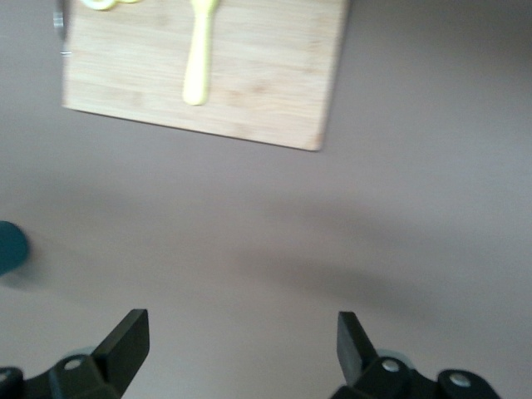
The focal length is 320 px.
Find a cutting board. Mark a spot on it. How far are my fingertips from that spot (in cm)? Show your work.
Where the fingertips would meet: pixel (246, 317), depth ≈ 16.4 cm
Cutting board: pixel (276, 47), depth ≈ 37.8 cm
Ahead = object depth - fingertip depth = 37.8 - 16.4 = 21.4 cm
Right of the fingertips ≈ 2.1 cm
Down from the fingertips ≈ -24.0 cm
Distance = sqrt(ahead^2 + right^2 + down^2) = sqrt(21.4^2 + 2.1^2 + (-24.0)^2) = 32.2 cm
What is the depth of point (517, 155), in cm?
38.9
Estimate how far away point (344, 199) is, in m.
0.416
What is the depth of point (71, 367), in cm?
10.2
